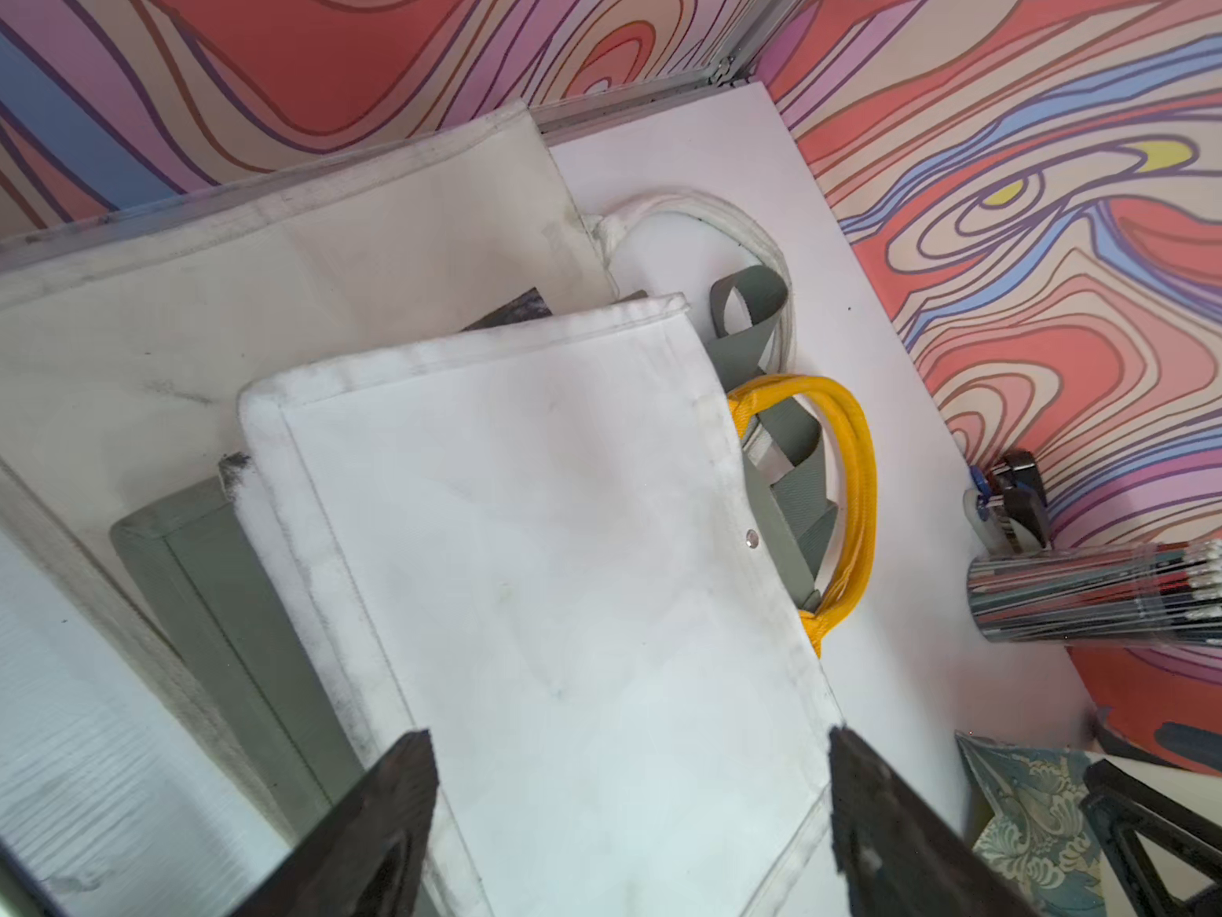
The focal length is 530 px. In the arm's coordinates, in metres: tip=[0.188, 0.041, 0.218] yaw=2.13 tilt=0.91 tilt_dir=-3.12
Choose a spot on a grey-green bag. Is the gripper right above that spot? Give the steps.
Grey-green bag: pixel (218, 570)
Spot straight below the gripper: (427, 687)
Gap right in the image ≈ -0.077 m
Gap up in the image ≈ 0.042 m
Image right, in the arm's axes = (cos(yaw), sin(yaw)) = (cos(2.13), sin(2.13)) = (-0.531, 0.848)
Image up, in the arm's axes = (-sin(yaw), cos(yaw)) = (-0.848, -0.531)
Move = gap right × image right + gap up × image up = -0.077 × (-0.531, 0.848) + 0.042 × (-0.848, -0.531) = (0.005, -0.088) m
Target = tip + move = (0.188, 0.041) + (0.005, -0.088) = (0.193, -0.047) m
Length of the move = √(0.005² + (-0.088)²) = 0.088 m
Lined up (within 0.02 m)? 0.088 ≥ 0.02, so no
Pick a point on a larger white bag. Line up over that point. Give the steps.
Larger white bag: pixel (195, 286)
Spot straight below the gripper: (427, 687)
Gap right in the image ≈ -0.108 m
Gap up in the image ≈ 0.164 m
Image right, in the arm's axes = (cos(yaw), sin(yaw)) = (cos(2.13), sin(2.13)) = (-0.531, 0.848)
Image up, in the arm's axes = (-sin(yaw), cos(yaw)) = (-0.848, -0.531)
Move = gap right × image right + gap up × image up = -0.108 × (-0.531, 0.848) + 0.164 × (-0.848, -0.531) = (-0.082, -0.179) m
Target = tip + move = (0.188, 0.041) + (-0.082, -0.179) = (0.106, -0.138) m
Length of the move = √((-0.082)² + (-0.179)²) = 0.197 m
Lined up already (within 0.02 m)? 0.197 ≥ 0.02, so no
